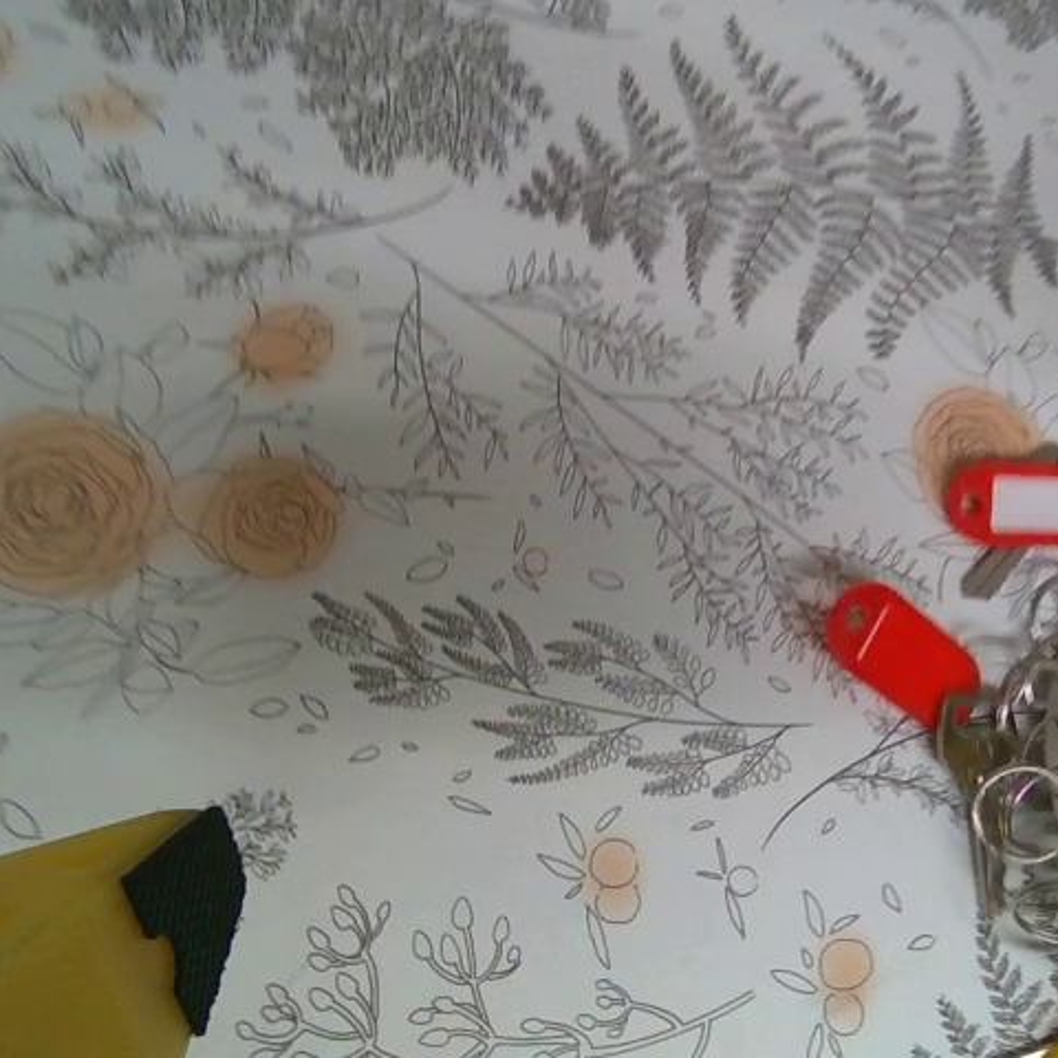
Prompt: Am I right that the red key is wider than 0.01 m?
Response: Yes

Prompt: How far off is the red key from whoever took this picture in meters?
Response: It's about 0.199 m away.

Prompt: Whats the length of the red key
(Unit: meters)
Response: Somewhere around 0.036 m.

